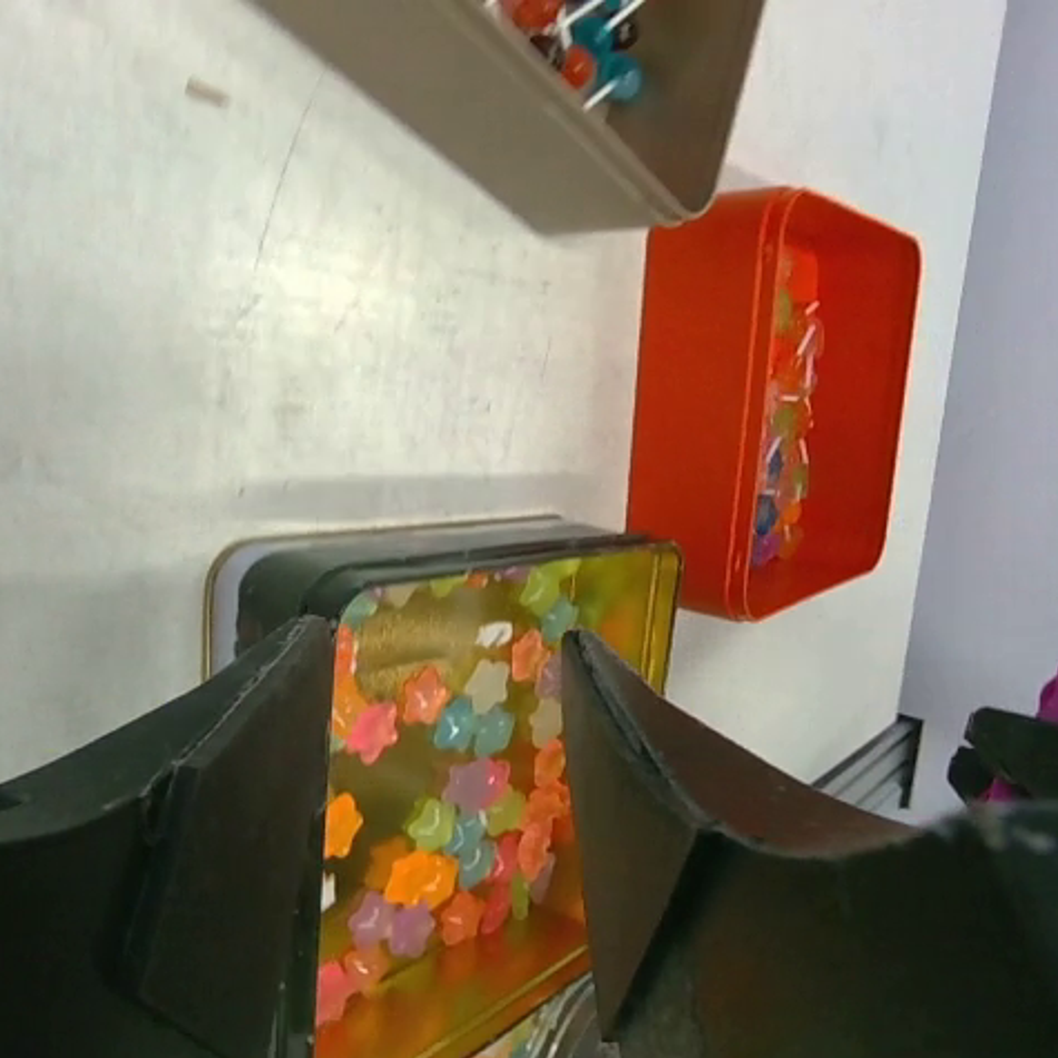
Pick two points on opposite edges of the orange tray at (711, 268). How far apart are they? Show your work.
True span ≈ 18.4 cm
Opposite edges: (754, 617), (789, 189)
Span in pixels = √((789 − 754)² + (617 − 189)²) = 429 px
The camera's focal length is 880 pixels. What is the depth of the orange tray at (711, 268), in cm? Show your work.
Distance = focal length × true span ÷ span in pixels = 880 × 18.4 ÷ 429 = 37.7 cm
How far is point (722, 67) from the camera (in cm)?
30.6
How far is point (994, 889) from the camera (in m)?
0.032
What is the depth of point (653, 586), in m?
0.333
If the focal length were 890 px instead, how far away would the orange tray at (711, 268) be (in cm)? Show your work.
Distance = focal length × true span ÷ span in pixels = 890 × 18.4 ÷ 429 = 38.2 cm
